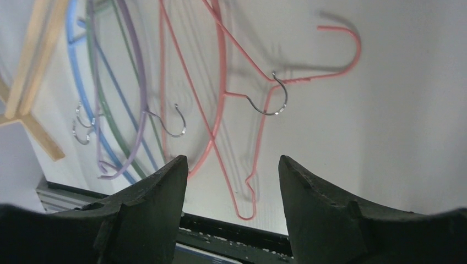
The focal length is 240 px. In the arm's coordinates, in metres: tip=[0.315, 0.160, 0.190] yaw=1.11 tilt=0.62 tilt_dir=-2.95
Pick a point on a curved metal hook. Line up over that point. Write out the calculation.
Curved metal hook: at (277, 112)
Going straight down, the gripper lands at: (290, 93)
Gap right in the picture ≈ -0.015 m
Gap up in the picture ≈ -0.026 m
Picture right, in the arm's axes = (cos(yaw), sin(yaw)) = (cos(1.11), sin(1.11)) = (0.445, 0.896)
Picture up, in the arm's axes = (-sin(yaw), cos(yaw)) = (-0.896, 0.445)
Move = gap right × picture right + gap up × picture up = -0.015 × (0.445, 0.896) + (-0.026) × (-0.896, 0.445) = (0.017, -0.025) m
New position = tip + move = (0.315, 0.160) + (0.017, -0.025) = (0.332, 0.135) m
Length of the move = √(0.017² + (-0.025)²) = 0.030 m
Already lined up (within 0.02 m)? 0.030 ≥ 0.02, so no
